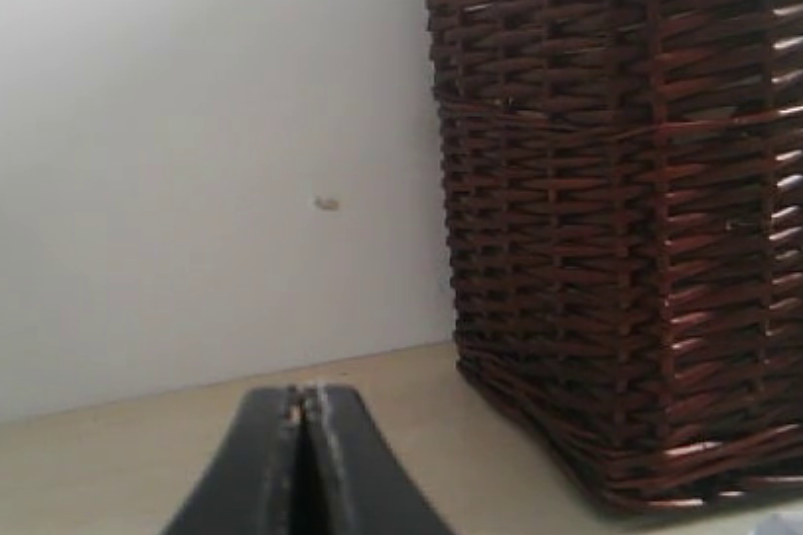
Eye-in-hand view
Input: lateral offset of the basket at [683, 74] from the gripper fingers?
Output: 17.2 centimeters right
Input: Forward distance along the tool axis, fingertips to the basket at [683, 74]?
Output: 32.5 centimeters
